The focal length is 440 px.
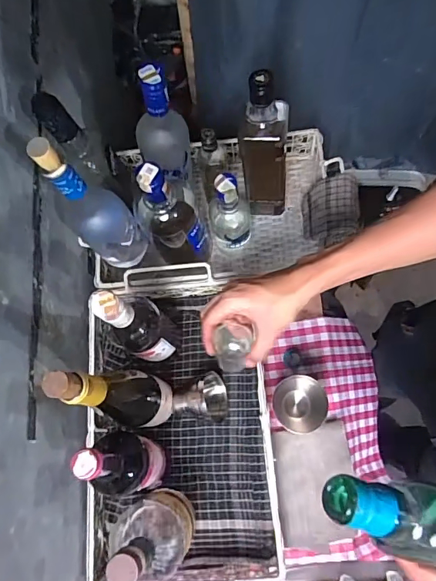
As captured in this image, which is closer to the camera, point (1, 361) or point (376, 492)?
point (376, 492)

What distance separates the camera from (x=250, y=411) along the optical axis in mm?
674

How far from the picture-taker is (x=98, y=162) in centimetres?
60.4

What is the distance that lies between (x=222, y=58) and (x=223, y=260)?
1.110 feet

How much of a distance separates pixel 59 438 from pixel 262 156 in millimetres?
456

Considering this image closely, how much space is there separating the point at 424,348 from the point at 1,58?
0.655 metres

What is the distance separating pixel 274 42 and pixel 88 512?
733 millimetres

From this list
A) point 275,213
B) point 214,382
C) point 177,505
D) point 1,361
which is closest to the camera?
point 1,361

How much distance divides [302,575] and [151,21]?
1.192m

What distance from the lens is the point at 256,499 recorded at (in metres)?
0.639

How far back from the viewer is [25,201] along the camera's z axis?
534 mm

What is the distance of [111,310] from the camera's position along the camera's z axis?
45.5cm

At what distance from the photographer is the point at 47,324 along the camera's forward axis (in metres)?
0.559

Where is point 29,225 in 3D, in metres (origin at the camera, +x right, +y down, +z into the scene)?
(-0.231, -0.080, 0.537)

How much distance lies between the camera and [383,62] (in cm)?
70.1

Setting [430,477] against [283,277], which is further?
[430,477]

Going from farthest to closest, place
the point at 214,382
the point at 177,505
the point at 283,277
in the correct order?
the point at 214,382
the point at 177,505
the point at 283,277

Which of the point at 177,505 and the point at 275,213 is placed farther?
the point at 275,213

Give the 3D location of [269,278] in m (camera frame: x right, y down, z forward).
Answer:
(0.059, -0.014, 0.503)

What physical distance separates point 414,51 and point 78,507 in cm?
81.7

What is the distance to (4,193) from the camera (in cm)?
48.8

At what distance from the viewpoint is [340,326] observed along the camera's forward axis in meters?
0.724

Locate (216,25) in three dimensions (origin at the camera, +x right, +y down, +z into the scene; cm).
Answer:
(-0.3, -41.5, 68.6)
